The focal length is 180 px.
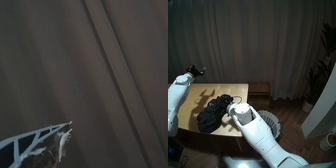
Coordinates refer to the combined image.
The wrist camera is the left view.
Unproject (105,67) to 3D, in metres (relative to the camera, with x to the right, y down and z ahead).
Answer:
(0.085, -0.069, 0.767)

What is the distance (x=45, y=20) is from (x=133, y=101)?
510 millimetres

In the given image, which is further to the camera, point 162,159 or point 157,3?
point 162,159

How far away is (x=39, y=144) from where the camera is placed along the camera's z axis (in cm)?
9.2

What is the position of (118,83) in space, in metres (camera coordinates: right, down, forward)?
(0.138, -0.001, 0.765)

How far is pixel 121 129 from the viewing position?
79.3 centimetres

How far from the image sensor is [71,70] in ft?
2.663

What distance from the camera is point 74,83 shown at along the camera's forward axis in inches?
32.22

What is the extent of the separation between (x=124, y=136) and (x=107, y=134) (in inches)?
3.09

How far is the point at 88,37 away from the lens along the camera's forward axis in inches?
30.18

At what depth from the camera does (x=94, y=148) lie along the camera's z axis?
84.9 cm

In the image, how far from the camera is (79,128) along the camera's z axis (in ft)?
2.789

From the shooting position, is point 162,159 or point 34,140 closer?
point 34,140

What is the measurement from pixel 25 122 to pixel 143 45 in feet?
2.121

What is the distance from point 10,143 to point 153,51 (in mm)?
725

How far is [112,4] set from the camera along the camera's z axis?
73.4cm

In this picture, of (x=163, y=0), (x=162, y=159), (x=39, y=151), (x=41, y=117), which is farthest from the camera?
(x=41, y=117)

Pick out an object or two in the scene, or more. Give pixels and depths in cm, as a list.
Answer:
- curtain (131,120): 78.1 cm
